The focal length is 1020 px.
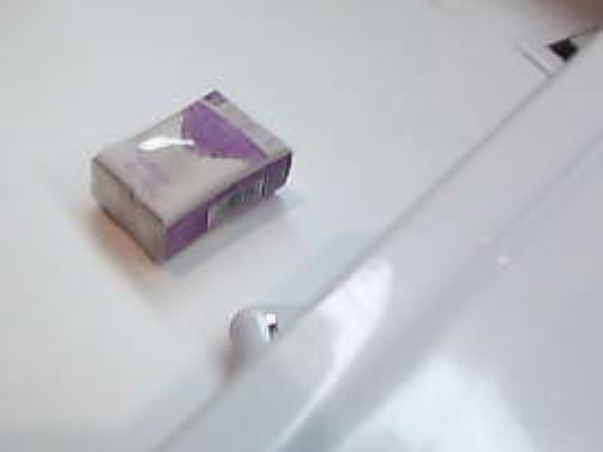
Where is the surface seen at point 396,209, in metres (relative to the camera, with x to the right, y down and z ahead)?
(0.042, -0.007, 0.476)

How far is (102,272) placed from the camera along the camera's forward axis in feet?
1.41

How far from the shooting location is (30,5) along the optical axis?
0.55 metres

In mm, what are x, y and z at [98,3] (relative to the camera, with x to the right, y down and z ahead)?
(-111, -122, 560)

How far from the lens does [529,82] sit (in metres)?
0.55

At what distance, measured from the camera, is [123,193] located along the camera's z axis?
0.43 m

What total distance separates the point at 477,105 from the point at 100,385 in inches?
9.73

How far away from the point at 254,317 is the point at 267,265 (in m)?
0.05

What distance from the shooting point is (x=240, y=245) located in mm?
450

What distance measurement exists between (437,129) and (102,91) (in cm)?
16.5

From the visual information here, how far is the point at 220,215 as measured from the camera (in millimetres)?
446

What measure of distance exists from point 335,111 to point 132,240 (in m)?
0.13

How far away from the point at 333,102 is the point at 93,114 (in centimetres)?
11.9

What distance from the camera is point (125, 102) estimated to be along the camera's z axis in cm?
50.6

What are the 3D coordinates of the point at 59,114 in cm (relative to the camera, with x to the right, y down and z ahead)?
(-11.8, -5.5, 49.5)

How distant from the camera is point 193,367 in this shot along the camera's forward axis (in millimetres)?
402

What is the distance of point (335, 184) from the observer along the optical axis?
18.99 inches

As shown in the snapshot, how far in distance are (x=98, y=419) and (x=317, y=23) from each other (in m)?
0.27
